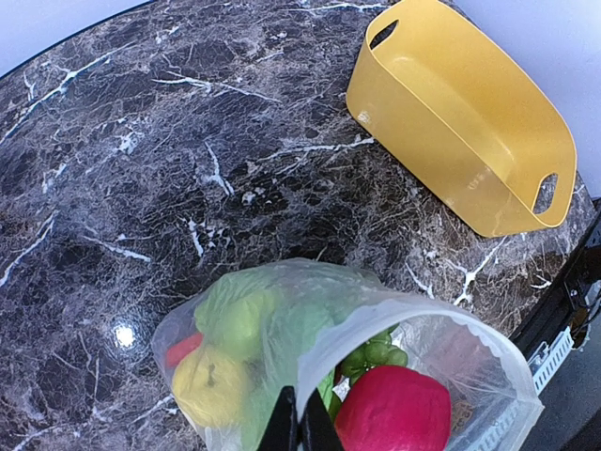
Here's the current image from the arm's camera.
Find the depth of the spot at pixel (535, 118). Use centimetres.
Approximately 35.8 cm.

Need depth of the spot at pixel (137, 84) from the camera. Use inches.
Approximately 13.9 in.

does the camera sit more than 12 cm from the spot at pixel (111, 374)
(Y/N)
Y.

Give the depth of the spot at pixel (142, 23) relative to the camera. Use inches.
Approximately 14.9 in.

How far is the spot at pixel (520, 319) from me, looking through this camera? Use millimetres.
Approximately 367 mm.

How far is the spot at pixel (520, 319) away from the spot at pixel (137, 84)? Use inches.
Approximately 24.1 in.

